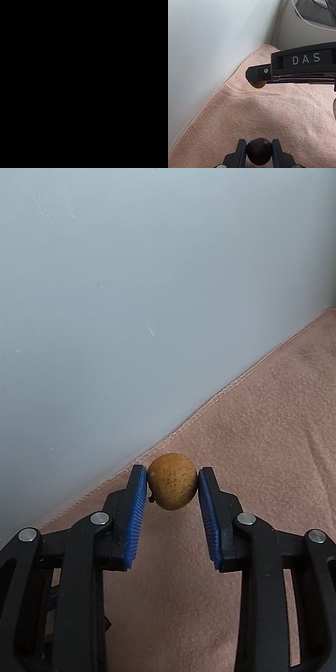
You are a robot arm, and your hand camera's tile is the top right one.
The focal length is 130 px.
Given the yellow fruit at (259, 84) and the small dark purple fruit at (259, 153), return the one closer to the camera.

small dark purple fruit

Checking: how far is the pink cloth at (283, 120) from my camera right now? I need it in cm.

16.7

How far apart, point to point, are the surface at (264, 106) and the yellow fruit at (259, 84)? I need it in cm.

3.2

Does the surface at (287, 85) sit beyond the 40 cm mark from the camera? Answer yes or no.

No.

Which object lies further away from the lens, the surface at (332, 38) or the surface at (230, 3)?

surface at (332, 38)

